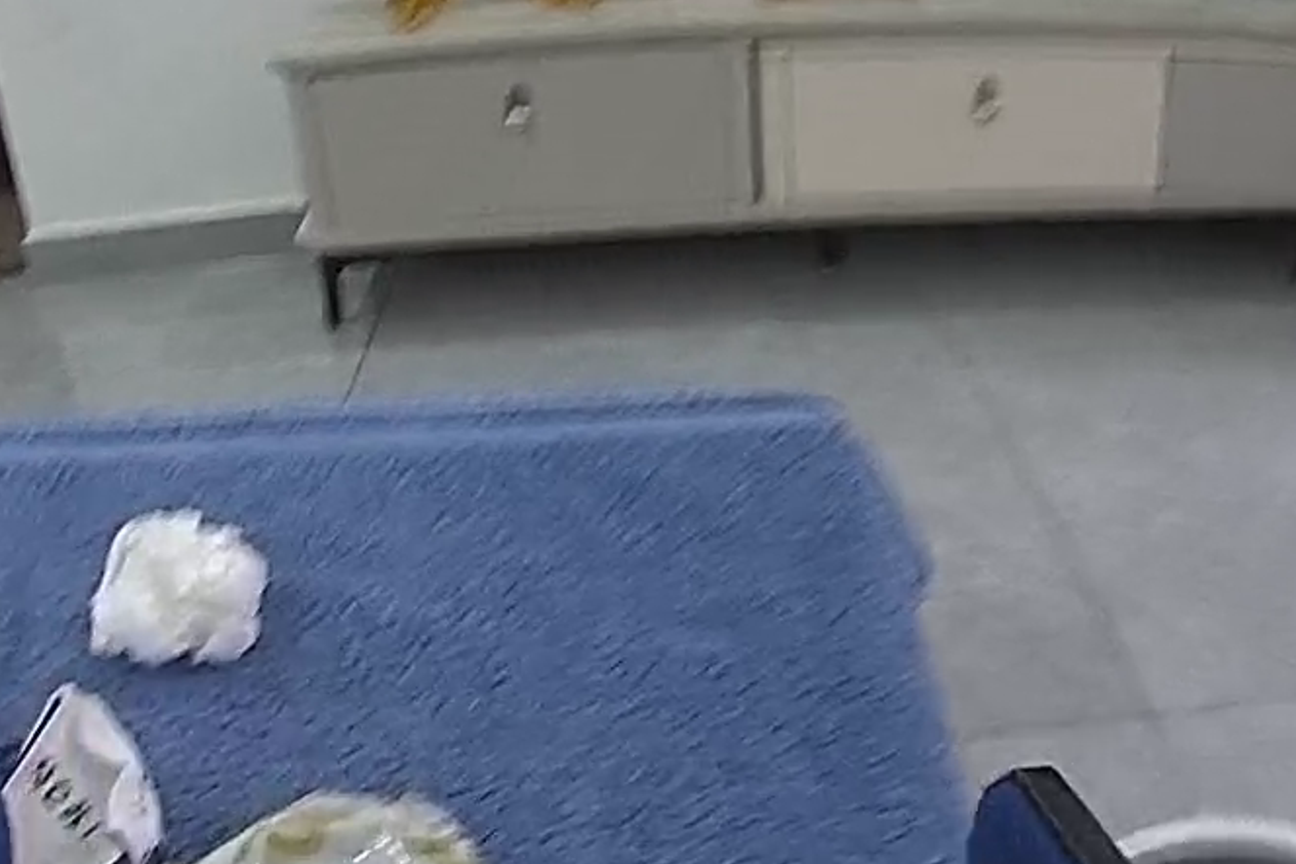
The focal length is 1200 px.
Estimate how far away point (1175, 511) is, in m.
1.14
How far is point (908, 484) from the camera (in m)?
1.25
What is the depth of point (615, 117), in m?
1.54
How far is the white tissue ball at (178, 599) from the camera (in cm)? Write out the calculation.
True span: about 5.0 cm
Endpoints: (175, 664), (184, 508)
Span in the image = sqrt((184 - 175)^2 + (664 - 508)^2) = 156 px
Depth = focal length * true span / span in the image = 1200 * 5.0 / 156 = 38.5 cm
